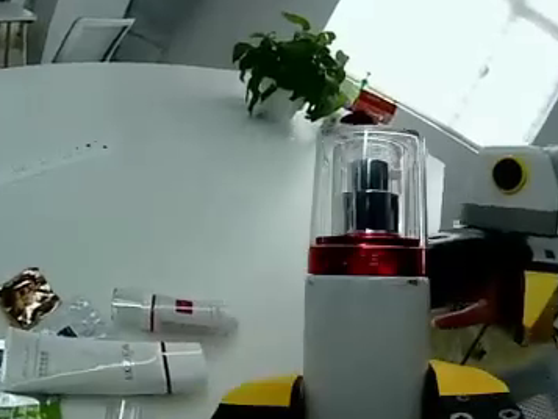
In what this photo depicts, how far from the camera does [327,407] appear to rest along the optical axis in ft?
0.273

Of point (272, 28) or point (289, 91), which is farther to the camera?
point (272, 28)

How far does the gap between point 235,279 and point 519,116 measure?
7.985ft

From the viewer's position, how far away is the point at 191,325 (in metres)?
0.289

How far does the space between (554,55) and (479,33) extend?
615 millimetres

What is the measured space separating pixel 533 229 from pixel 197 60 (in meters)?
3.143

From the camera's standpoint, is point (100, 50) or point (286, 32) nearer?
point (100, 50)

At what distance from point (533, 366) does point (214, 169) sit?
574 mm

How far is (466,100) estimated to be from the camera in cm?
203.6

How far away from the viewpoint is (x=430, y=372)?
0.089m

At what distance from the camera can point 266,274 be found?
0.423 metres

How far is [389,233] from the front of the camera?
9.0 centimetres

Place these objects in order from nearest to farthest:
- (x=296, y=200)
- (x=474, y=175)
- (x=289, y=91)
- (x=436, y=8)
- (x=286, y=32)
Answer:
(x=474, y=175) → (x=296, y=200) → (x=289, y=91) → (x=436, y=8) → (x=286, y=32)

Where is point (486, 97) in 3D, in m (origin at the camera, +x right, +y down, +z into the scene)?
(1.462, -0.843, 1.954)

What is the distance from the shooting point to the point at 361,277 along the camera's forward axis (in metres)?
0.087

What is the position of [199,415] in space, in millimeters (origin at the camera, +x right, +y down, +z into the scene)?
(-77, 167, 234)

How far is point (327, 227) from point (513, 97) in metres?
2.547

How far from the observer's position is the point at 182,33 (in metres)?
2.810

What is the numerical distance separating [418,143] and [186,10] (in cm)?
339.7

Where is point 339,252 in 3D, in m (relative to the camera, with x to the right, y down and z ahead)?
(0.017, 0.012, 0.091)

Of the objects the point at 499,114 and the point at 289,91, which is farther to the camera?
the point at 499,114

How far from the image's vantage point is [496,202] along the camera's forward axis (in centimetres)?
19.6

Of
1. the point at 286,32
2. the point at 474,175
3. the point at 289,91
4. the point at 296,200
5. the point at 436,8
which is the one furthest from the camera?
the point at 286,32
